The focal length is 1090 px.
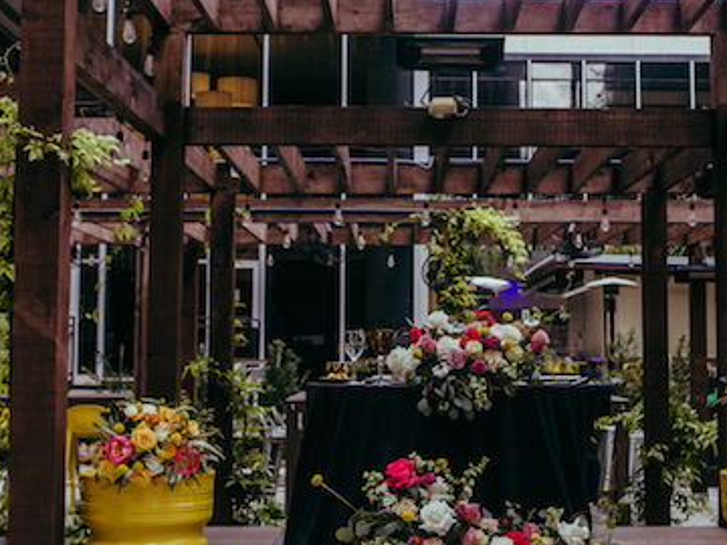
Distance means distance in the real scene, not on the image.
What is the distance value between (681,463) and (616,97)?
9.35m

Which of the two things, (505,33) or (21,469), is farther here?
(505,33)

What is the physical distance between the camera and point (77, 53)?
4658 millimetres

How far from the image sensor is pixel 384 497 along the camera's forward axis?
448cm

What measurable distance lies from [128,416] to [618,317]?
14.7 m

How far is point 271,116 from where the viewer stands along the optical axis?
21.2ft

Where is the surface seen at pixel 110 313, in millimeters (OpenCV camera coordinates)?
(-4251, 684, 18588)

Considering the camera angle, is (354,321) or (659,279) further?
(354,321)

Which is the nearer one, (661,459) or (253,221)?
(661,459)

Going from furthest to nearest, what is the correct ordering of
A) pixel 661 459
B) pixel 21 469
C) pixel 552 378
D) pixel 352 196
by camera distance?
pixel 352 196 → pixel 661 459 → pixel 552 378 → pixel 21 469

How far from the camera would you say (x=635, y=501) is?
25.4 ft

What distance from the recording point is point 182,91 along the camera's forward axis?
21.2ft

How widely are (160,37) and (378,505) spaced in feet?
10.9

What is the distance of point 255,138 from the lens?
6.43 m

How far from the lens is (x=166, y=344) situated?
6.51 m

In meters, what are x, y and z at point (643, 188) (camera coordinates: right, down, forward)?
(2.21, -0.66, 8.46)

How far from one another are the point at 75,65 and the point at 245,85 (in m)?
8.66

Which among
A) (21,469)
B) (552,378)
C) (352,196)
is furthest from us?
(352,196)

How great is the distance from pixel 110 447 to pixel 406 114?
119 inches

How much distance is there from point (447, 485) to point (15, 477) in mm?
1712

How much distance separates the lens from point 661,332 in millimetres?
7959

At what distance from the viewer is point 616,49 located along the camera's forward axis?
52.8 feet

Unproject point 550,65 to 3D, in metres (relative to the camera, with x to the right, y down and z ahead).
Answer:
(2.75, -3.04, 15.70)
